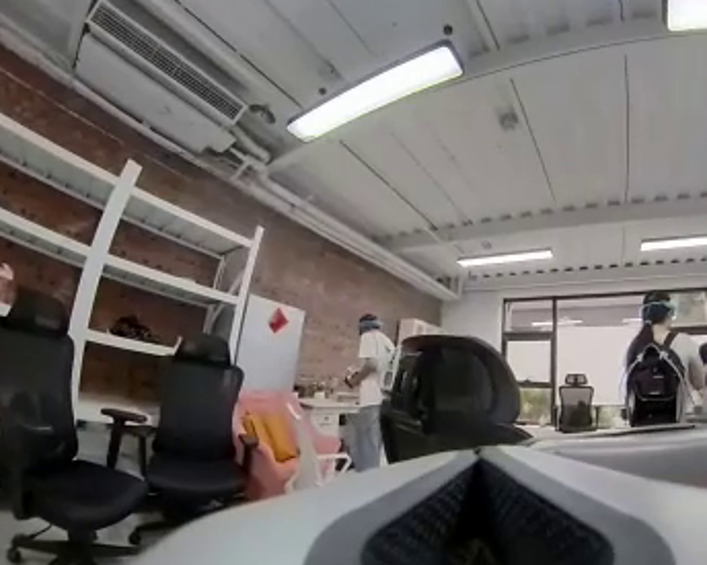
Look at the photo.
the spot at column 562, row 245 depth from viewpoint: 122.1 in.
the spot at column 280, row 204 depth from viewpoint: 112.5 in.
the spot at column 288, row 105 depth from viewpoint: 84.8 in.
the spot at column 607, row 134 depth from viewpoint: 59.7 in.
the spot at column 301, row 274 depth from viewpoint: 123.7 in.
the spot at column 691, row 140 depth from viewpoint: 46.6 in.
